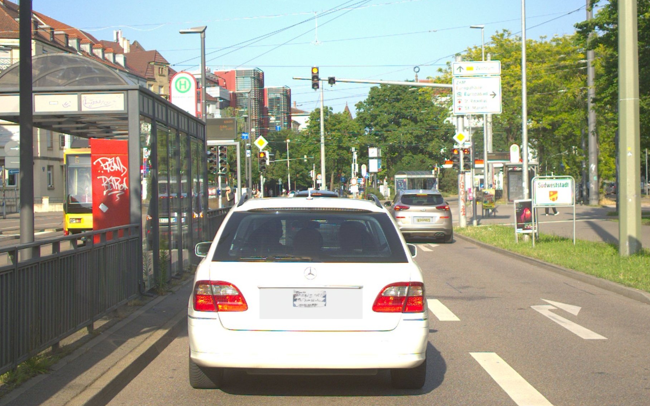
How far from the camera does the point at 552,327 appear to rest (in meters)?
14.2

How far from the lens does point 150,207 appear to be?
14.7m

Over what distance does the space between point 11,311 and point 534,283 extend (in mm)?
13857

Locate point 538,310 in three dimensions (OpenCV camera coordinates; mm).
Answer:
(2815, 1415, 16189)

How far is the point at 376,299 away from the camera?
8188 millimetres

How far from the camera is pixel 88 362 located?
995 cm

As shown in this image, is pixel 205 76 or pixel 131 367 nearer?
pixel 131 367

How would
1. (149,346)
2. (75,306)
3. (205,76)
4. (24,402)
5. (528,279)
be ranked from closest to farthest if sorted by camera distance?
(24,402) → (75,306) → (149,346) → (528,279) → (205,76)

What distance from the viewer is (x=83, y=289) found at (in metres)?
10.9

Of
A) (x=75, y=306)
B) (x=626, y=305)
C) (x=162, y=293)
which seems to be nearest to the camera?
(x=75, y=306)

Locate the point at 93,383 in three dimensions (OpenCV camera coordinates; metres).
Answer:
(-1.69, 1.31, 8.98)

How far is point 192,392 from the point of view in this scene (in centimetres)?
919

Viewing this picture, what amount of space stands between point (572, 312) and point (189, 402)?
821cm

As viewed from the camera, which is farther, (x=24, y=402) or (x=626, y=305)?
(x=626, y=305)

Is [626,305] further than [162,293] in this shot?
Yes

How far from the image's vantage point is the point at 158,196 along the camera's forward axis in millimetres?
15749

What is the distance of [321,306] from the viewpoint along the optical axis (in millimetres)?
8312

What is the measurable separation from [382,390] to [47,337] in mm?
2620

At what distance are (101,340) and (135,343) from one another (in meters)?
0.32

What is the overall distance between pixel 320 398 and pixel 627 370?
319 cm

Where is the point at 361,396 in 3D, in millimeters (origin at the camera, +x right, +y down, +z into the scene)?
(271, 1433, 9163)

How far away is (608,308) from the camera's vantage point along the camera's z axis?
16607 millimetres

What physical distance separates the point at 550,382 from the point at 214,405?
287 centimetres
